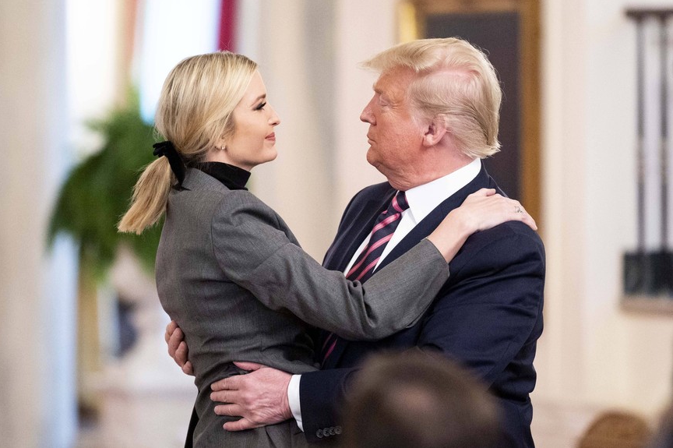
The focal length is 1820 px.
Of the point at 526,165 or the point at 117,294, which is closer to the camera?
the point at 526,165

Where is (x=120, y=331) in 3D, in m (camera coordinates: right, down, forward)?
(-1.85, 0.92, 15.59)

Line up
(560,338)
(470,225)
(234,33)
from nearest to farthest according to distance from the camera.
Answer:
(470,225)
(560,338)
(234,33)

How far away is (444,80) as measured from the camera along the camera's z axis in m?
4.78

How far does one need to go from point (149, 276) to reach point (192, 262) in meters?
8.67

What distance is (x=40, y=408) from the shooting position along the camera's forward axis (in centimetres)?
1191

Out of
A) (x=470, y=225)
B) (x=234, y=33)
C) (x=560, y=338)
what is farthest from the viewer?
(x=234, y=33)

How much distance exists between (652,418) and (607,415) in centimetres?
283

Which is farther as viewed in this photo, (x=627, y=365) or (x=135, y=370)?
(x=135, y=370)

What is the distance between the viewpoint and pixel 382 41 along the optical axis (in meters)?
11.9

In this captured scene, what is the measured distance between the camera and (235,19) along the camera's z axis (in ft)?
48.6

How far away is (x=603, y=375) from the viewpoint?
1141 centimetres

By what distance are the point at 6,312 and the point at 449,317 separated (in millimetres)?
7669

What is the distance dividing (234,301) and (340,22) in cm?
777

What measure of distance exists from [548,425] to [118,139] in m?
3.70

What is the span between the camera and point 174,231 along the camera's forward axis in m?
4.52

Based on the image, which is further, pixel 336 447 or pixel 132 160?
pixel 132 160

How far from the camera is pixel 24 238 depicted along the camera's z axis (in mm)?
11868

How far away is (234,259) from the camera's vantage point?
425 centimetres

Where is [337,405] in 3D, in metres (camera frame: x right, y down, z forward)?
(0.00, 0.43, 4.31)

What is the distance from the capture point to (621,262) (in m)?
11.5

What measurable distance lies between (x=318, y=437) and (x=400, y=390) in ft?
6.97

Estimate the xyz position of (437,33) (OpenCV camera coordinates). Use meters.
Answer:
(0.65, -1.23, 11.79)
